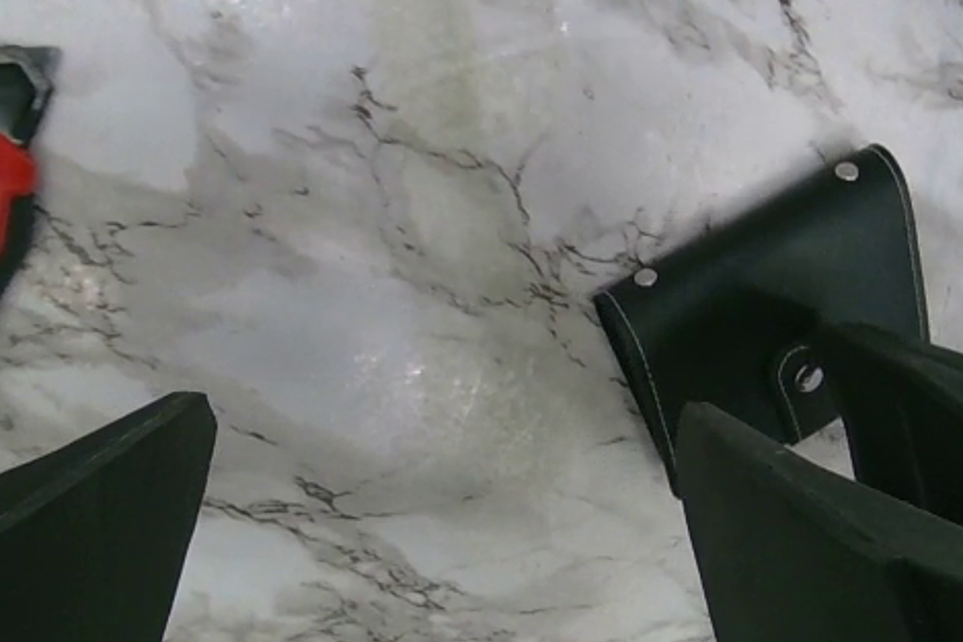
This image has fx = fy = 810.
What is the depth value of the black cover @ column 717, row 333, in cm?

24.4 cm

In the left-right direction, how far is the black cover @ column 717, row 333 from the fingers, in cm?

8.2 cm right

